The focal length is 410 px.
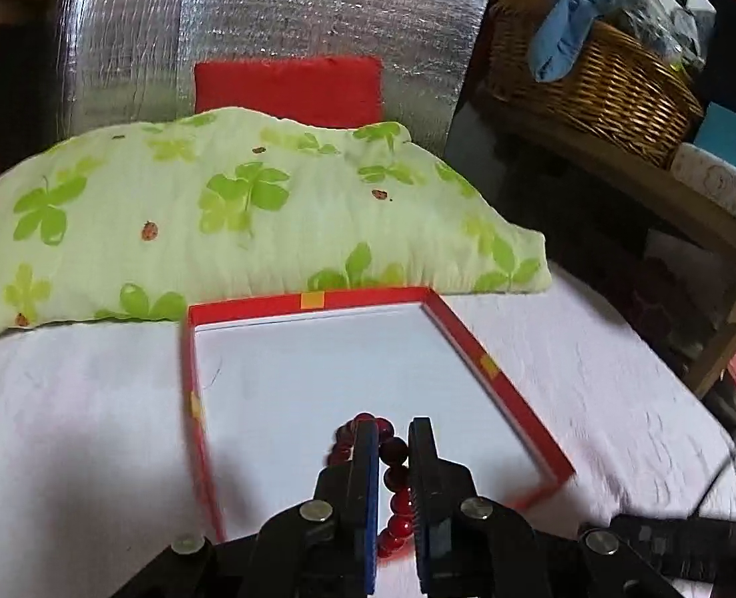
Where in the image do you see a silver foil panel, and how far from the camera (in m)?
(267, 21), 0.725 m

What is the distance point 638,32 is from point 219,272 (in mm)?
738

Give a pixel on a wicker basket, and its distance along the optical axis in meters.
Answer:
(594,81), 0.561 meters

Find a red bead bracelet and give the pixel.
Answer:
(396, 492)

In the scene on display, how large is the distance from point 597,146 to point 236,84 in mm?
710

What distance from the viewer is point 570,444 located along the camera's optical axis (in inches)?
13.42

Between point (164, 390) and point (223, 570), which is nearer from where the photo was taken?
point (223, 570)

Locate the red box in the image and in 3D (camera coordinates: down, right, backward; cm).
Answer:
(474, 355), at (5.5, 10.6, -39.3)

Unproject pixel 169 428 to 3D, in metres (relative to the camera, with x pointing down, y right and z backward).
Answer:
(0.099, -0.157, -0.282)

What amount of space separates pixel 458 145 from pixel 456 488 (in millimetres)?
1059

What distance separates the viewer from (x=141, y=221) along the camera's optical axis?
359 mm

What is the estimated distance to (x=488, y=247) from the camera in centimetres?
50.6

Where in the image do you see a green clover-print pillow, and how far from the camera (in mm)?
(201,221), 382 mm

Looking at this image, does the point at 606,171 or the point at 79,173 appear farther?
the point at 606,171

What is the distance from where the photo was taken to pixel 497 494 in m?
0.277

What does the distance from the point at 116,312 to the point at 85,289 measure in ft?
0.136

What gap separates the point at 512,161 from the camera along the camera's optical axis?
107.1cm

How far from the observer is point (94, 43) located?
0.619 m

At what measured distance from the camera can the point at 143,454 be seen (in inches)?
10.11

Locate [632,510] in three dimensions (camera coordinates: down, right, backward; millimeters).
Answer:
(188, 239, -276)

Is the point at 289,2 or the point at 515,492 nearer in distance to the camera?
the point at 515,492

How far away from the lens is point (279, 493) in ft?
0.825
